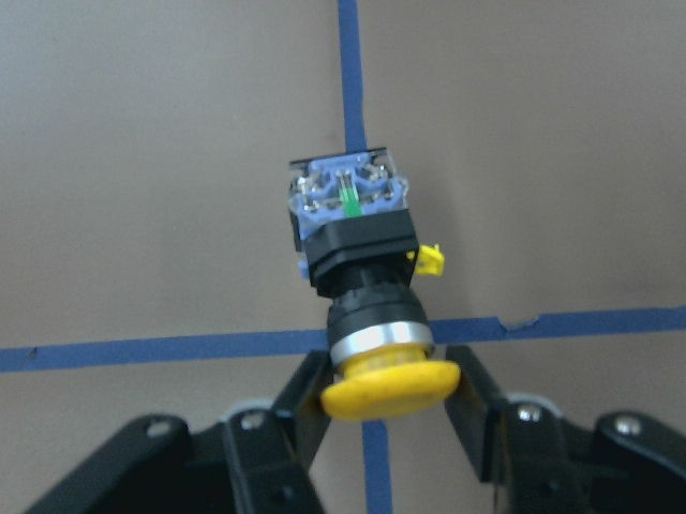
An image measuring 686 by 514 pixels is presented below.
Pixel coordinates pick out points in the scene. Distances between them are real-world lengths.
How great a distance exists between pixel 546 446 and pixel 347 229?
0.248 ft

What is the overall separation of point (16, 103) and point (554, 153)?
0.256 meters

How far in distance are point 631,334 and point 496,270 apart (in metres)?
0.058

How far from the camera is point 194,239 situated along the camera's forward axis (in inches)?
8.48

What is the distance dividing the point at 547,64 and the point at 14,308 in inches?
10.39

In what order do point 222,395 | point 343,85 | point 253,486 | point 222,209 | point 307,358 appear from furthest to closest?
1. point 343,85
2. point 222,209
3. point 222,395
4. point 307,358
5. point 253,486

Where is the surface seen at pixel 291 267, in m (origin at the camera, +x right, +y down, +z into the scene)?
(-0.026, 0.005, 0.210)

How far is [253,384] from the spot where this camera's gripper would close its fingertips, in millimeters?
62

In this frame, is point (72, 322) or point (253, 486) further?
point (72, 322)

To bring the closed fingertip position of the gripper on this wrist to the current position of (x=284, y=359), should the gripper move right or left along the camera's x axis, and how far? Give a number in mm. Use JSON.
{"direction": "left", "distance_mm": 38}

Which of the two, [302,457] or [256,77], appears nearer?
[302,457]

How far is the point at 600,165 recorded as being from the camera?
0.736 ft

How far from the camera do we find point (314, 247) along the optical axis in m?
0.147

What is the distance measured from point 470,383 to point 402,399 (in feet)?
0.058

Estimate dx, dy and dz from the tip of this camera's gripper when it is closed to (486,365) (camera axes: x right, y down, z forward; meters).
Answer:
(0.041, 0.004, 0.036)

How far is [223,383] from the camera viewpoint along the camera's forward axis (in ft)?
0.638

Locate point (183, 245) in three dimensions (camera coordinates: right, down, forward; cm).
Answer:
(-7.2, -0.4, 21.4)

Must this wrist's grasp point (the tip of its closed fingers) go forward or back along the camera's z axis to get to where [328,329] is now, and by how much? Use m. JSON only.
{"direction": "back", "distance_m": 0.019}

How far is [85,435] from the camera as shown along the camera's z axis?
0.620ft

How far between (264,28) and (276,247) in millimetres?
121

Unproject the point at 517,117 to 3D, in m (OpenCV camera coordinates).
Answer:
(0.077, -0.064, 0.234)

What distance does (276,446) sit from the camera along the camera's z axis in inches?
3.90

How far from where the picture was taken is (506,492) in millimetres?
82

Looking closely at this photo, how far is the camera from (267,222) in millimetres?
218

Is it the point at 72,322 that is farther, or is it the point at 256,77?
the point at 256,77

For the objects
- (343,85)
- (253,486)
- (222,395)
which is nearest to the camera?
(253,486)

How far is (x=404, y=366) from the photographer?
126 millimetres
